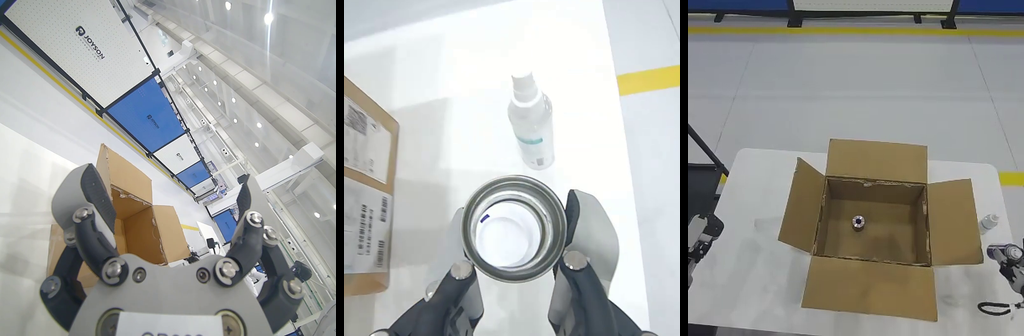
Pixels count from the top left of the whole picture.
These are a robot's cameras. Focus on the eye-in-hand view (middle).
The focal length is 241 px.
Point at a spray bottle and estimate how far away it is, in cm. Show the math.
Location: (532, 127)
Edges: (509, 122), (552, 120)
Size in pixels = sqrt((552 - 509)^2 + (122 - 120)^2) = 43 px
True size: about 3.7 cm
Distance from the camera = focal length * true size / size in pixels = 241 * 3.7 / 43 = 20.7 cm
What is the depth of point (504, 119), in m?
0.312
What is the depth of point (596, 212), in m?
0.104
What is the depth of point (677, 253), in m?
0.760
